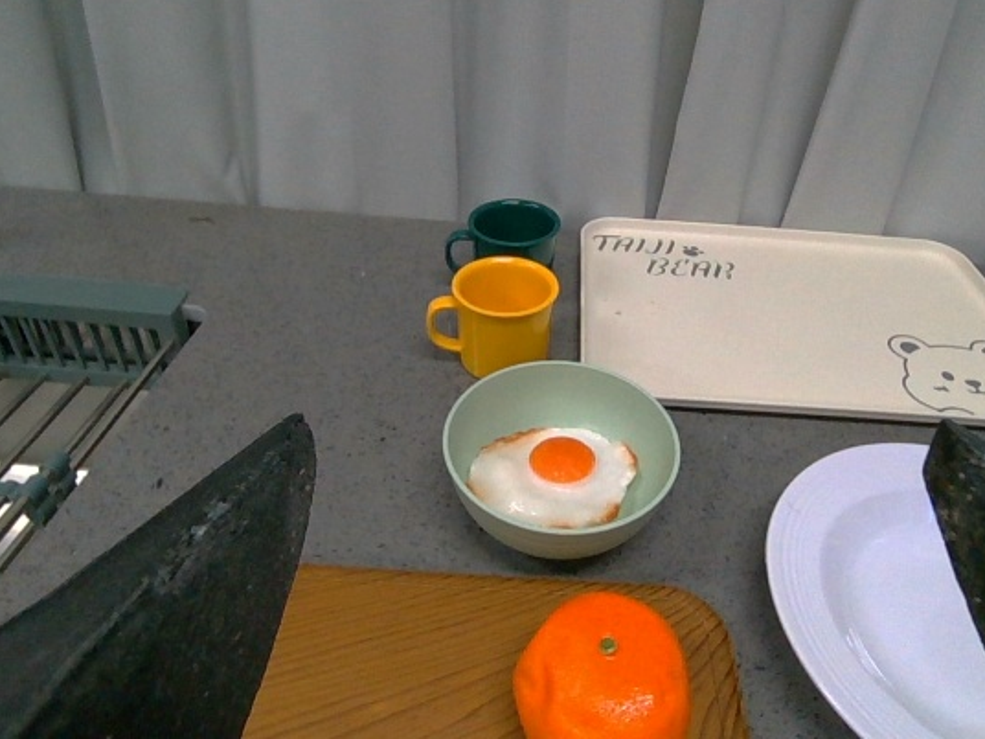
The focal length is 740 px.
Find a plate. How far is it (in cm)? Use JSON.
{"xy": [868, 592], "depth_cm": 40.1}
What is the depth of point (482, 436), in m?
0.454
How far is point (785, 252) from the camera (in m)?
0.733
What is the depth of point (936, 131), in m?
0.675
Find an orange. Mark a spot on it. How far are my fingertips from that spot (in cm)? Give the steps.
Where the fingertips would meet: at (620, 441), depth: about 10.2 cm
Orange: at (603, 666), depth: about 29.4 cm
Forward = object depth - fingertip depth = 29.4 - 10.2 = 19.2 cm
Right of the fingertips: about 1.3 cm
Down from the fingertips: about 12.6 cm
Straight-line distance = sqrt(forward^2 + right^2 + down^2) = sqrt(19.2^2 + 1.3^2 + 12.6^2) = 23.0 cm
